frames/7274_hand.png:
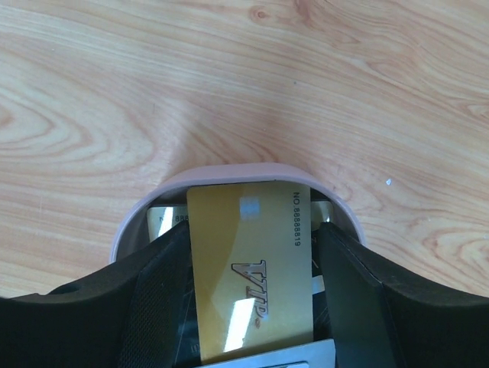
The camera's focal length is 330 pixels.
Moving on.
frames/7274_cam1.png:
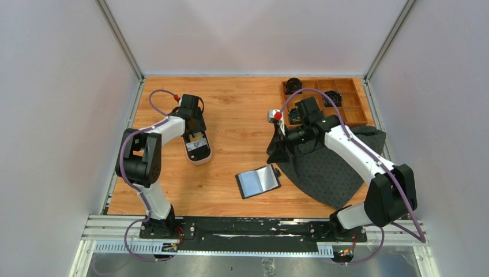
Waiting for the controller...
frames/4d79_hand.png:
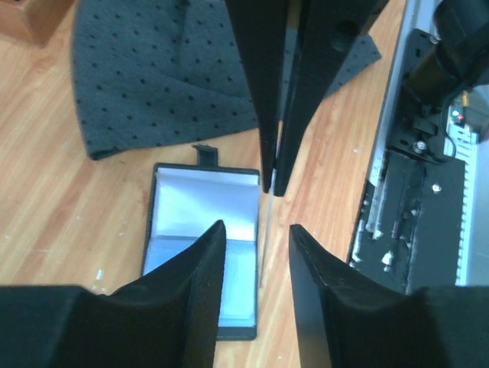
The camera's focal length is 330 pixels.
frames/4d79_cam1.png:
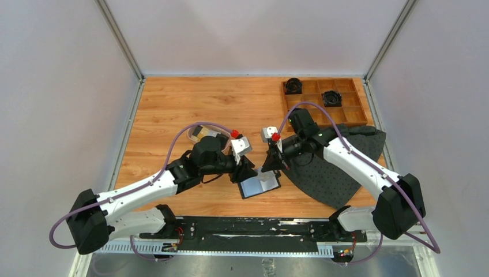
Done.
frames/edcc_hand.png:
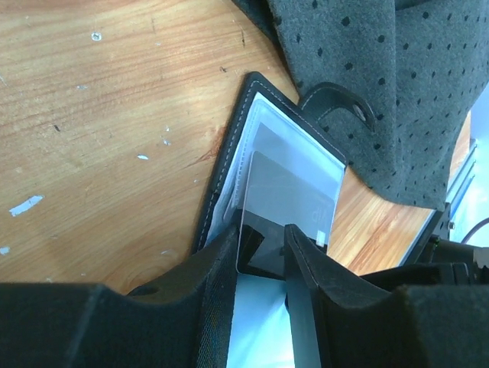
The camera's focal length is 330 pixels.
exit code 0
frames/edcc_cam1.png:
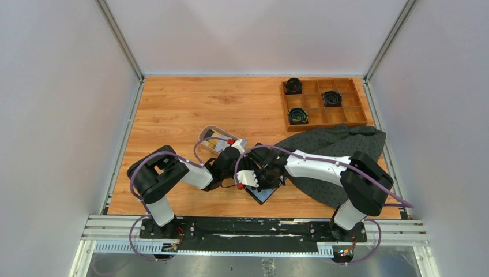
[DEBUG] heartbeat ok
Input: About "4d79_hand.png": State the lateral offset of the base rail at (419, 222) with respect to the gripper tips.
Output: 0.173 meters right
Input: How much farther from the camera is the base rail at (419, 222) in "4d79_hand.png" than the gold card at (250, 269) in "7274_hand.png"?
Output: 0.212 meters
